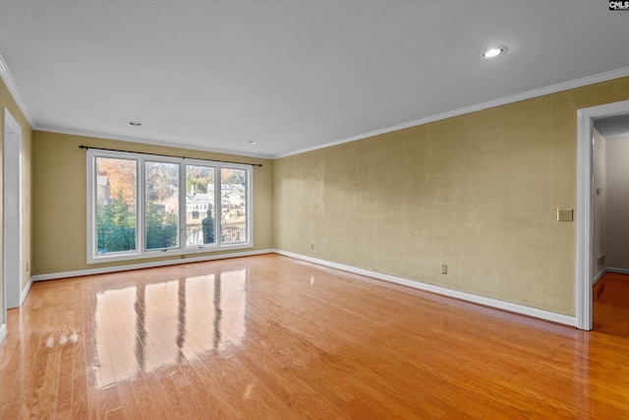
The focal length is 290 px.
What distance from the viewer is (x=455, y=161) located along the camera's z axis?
4.01m

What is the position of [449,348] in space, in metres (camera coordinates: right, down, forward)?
(1.22, 1.25, 2.61)

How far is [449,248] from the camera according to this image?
13.4 ft

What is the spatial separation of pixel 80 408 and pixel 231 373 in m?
0.92

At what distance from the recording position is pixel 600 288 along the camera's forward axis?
14.5 ft

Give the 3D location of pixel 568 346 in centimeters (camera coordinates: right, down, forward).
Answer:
(230, 124, 263)

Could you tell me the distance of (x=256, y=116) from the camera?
14.0ft

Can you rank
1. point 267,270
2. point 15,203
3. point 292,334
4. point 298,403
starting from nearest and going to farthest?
point 298,403, point 292,334, point 15,203, point 267,270

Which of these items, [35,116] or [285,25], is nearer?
[285,25]

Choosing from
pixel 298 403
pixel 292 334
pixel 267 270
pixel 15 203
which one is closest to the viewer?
pixel 298 403

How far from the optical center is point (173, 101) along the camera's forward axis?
364 cm

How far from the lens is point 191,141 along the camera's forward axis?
19.3ft

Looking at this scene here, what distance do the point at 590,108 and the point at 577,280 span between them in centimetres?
177

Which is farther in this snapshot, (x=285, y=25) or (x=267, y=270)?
(x=267, y=270)

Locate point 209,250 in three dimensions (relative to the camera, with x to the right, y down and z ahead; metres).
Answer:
(-2.43, 0.94, 6.73)

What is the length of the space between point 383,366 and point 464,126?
322 centimetres

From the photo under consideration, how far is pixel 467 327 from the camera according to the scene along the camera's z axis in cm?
307

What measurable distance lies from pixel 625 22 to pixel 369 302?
3.44m

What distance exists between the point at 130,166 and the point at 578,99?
6.95 meters

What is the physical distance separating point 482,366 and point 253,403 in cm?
179

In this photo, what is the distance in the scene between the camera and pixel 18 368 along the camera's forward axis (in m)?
2.26

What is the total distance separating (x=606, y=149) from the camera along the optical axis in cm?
548

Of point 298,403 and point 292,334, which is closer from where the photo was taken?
point 298,403
